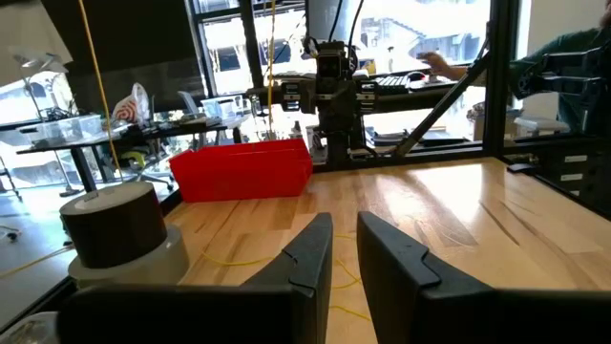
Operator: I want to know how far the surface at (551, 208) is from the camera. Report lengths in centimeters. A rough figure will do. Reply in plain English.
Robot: From where the picture was taken, the surface at (551, 208) is about 48 centimeters away.
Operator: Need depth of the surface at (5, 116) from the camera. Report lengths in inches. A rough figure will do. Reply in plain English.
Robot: The distance from the camera to the surface at (5, 116) is 131 inches.
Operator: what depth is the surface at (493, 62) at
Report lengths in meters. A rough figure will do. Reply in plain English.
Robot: The z-distance from the camera to the surface at (493, 62) is 0.73 meters.
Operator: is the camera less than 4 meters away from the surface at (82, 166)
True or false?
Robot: True
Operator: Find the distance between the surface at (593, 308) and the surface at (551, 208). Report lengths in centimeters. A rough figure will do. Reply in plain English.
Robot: distance from the surface at (593, 308) to the surface at (551, 208) is roughly 56 centimeters
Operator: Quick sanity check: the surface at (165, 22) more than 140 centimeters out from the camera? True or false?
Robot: True
